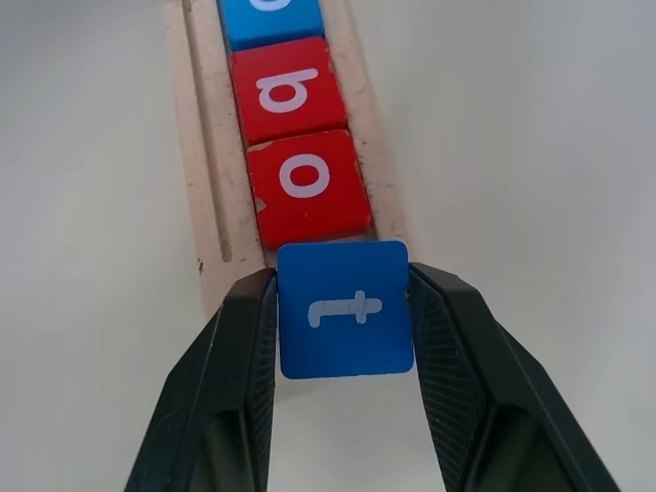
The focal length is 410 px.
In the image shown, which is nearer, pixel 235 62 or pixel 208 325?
pixel 208 325

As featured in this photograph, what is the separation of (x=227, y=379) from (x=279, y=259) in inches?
1.49

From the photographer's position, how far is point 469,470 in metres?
0.07

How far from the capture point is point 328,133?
0.390ft

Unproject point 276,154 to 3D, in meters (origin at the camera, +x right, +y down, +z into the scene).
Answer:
(-0.013, -0.026, 0.118)

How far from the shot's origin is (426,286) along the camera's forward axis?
3.22 inches

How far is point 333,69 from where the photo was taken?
0.13 meters

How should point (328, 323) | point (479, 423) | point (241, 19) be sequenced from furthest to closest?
point (241, 19) → point (328, 323) → point (479, 423)

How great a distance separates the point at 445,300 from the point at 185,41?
12.2 centimetres

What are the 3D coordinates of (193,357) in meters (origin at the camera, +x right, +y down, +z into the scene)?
(-0.021, 0.018, 0.066)

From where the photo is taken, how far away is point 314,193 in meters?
0.12

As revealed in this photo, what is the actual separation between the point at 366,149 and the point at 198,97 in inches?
2.24

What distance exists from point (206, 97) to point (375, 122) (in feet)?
0.18

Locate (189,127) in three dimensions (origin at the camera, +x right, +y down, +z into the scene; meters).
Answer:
(-0.042, -0.037, 0.128)

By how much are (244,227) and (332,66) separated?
59 millimetres

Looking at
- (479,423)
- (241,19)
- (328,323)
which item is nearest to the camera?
(479,423)

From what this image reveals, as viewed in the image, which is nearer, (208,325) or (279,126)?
(208,325)

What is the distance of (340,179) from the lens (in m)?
0.12

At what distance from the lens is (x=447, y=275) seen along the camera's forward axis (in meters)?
0.09

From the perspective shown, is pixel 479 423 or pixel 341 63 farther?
pixel 341 63

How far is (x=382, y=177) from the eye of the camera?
124 millimetres

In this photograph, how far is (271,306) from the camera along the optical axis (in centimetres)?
8.5

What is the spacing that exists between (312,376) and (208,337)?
3.6cm
